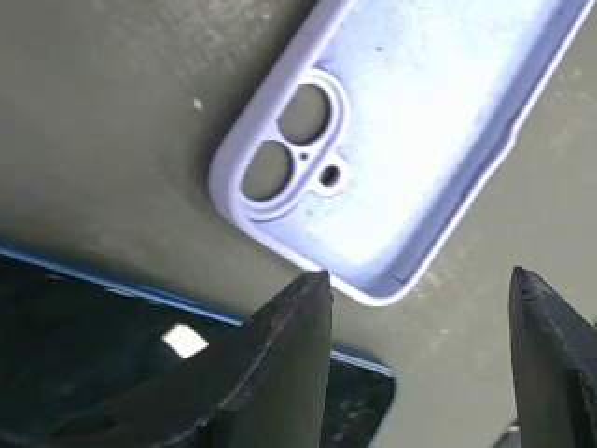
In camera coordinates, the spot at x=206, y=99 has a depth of 0.176 m.
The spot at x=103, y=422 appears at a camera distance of 0.078 m.
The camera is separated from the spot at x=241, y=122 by 0.178 m.
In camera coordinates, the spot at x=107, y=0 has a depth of 0.157 m.
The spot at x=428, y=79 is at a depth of 0.208 m.
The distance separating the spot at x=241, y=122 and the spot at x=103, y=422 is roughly 0.110 m.
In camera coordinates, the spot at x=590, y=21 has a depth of 0.237 m.
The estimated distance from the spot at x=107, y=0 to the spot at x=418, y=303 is 0.134 m.
